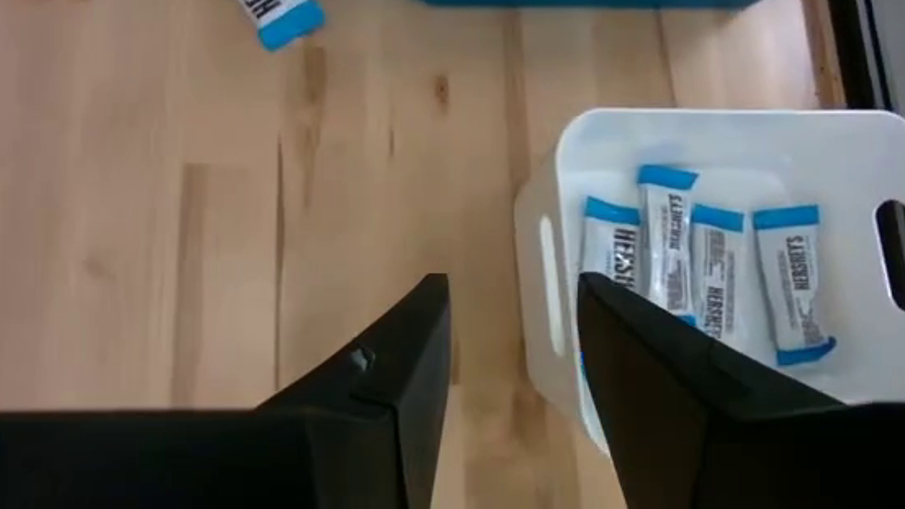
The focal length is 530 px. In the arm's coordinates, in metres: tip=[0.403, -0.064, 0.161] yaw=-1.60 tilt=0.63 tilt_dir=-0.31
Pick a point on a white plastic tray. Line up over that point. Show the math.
White plastic tray: pixel (837, 159)
Spot straight below the gripper: (435, 328)
Gap right in the picture ≈ 0.207 m
Gap up in the picture ≈ 0.086 m
Picture right, in the arm's axes = (cos(yaw), sin(yaw)) = (cos(-1.60), sin(-1.60)) = (-0.029, -1.000)
Picture up, in the arm's axes = (-sin(yaw), cos(yaw)) = (1.000, -0.029)
Move = gap right × picture right + gap up × picture up = 0.207 × (-0.029, -1.000) + 0.086 × (1.000, -0.029) = (0.080, -0.209) m
Goal = tip + move = (0.403, -0.064) + (0.080, -0.209) = (0.483, -0.273) m
Distance to move = √(0.080² + (-0.209)²) = 0.224 m
Lined up already (within 0.02 m)? 0.224 ≥ 0.02, so no
